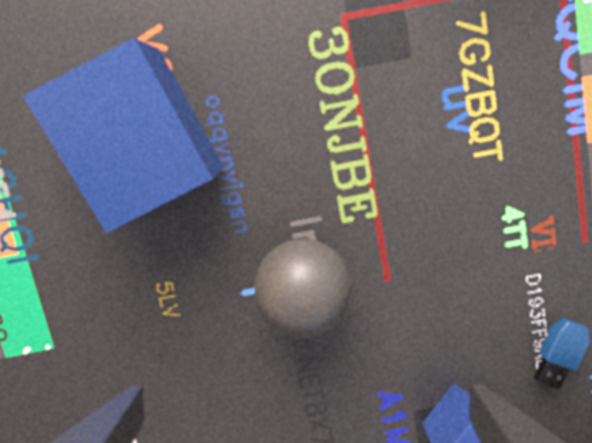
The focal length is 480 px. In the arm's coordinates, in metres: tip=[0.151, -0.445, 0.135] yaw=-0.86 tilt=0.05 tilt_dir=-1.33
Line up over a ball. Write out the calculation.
Ball: pixel (302, 287)
Spot straight below the gripper: (300, 300)
Error right in the picture ≈ 0.000 m
Error up in the picture ≈ 0.005 m
Picture right, in the arm's axes = (cos(yaw), sin(yaw)) = (cos(-0.86), sin(-0.86)) = (0.652, -0.758)
Picture up, in the arm's axes = (-sin(yaw), cos(yaw)) = (0.758, 0.652)
Move = error right · picture right + error up · picture up = 0.000 · (0.652, -0.758) + 0.005 · (0.758, 0.652) = (0.004, 0.003) m
New position = tip + move = (0.151, -0.445) + (0.004, 0.003) = (0.155, -0.442) m
Length of the move = √(0.004² + 0.003²) = 0.005 m
Lined up already (within 0.02 m)? 0.005 < 0.02, so yes
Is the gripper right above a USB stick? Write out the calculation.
USB stick: pixel (561, 352)
Spot straight below the gripper: (300, 300)
Error right in the picture ≈ 0.122 m
Error up in the picture ≈ -0.041 m
Picture right, in the arm's axes = (cos(yaw), sin(yaw)) = (cos(-0.86), sin(-0.86)) = (0.652, -0.758)
Picture up, in the arm's axes = (-sin(yaw), cos(yaw)) = (0.758, 0.652)
Move = error right · picture right + error up · picture up = 0.122 · (0.652, -0.758) + (-0.041) · (0.758, 0.652) = (0.048, -0.119) m
New position = tip + move = (0.151, -0.445) + (0.048, -0.119) = (0.199, -0.564) m
Length of the move = √(0.048² + (-0.119)²) = 0.128 m
Lined up (within 0.02 m)? 0.128 ≥ 0.02, so no
